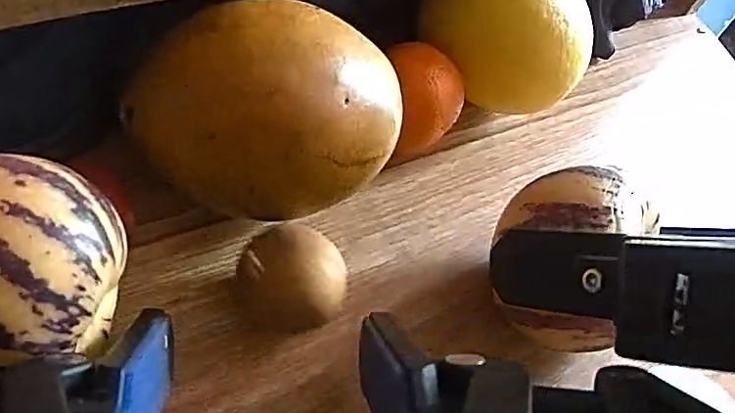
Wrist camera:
Question: Using a heat-style depth colormap where near is light and far is dark, would the striped melon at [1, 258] or the small brown fruit at [289, 280] be the darker patch? Answer the striped melon or the small brown fruit at [289, 280].
Answer: The small brown fruit

Question: Reading the photo row by row from the bottom, which of the striped melon or the brownish mango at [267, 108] would you reach first?
Answer: The striped melon

Question: Is a small cleared corner of the counter enough for the small brown fruit at [289, 280] if it's enough for the brownish mango?
Answer: Yes

Question: Claim one says the small brown fruit at [289, 280] is the smaller object; claim two says the brownish mango is the smaller object. Which is right, claim one or claim two?
Answer: Claim one

Question: If the picture were reflected across its vertical centre line, is the striped melon then to the left or right of the small brown fruit at [289, 280]?
Answer: Right

Question: After a 180-degree roll of the camera about its lens axis, is the small brown fruit at [289, 280] pictured to the left or right of the striped melon?
Answer: Left

